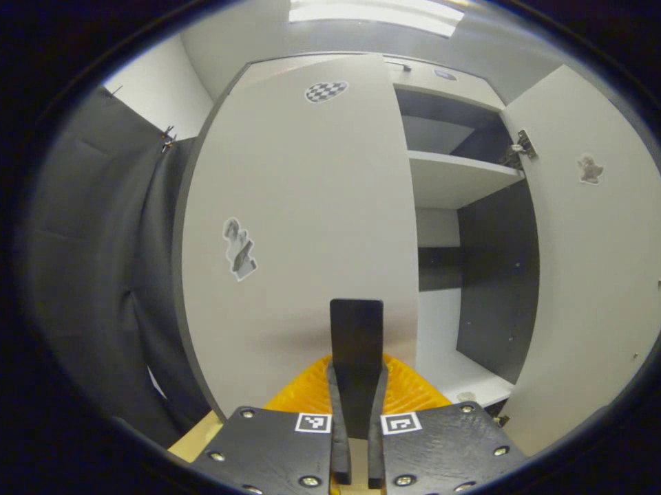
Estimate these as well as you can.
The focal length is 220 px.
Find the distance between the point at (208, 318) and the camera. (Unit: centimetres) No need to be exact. That's 22 centimetres.
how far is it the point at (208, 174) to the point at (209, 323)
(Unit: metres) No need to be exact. Looks like 0.20 metres.
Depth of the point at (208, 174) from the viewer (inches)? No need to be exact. It's 9 inches away.
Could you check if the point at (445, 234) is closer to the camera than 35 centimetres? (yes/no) No
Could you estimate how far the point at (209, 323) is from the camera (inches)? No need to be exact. It's roughly 9 inches from the lens.
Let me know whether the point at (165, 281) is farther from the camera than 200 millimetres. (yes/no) Yes
